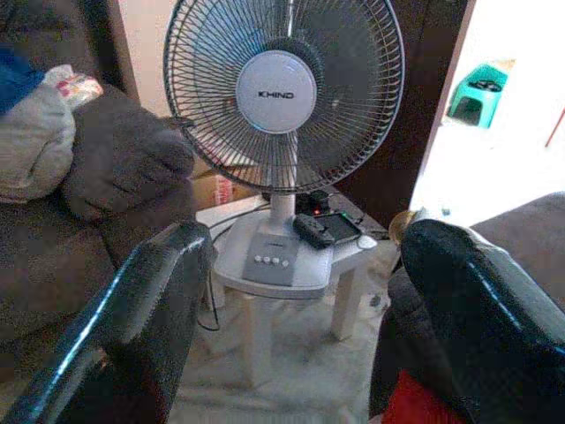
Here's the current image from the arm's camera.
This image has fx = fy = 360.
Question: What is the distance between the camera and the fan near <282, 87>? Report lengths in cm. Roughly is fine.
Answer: 45 cm

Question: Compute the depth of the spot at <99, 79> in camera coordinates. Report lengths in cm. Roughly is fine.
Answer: 113 cm

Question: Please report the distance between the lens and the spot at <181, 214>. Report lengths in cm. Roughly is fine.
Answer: 85 cm

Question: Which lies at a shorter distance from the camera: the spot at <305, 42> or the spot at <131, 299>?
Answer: the spot at <131, 299>

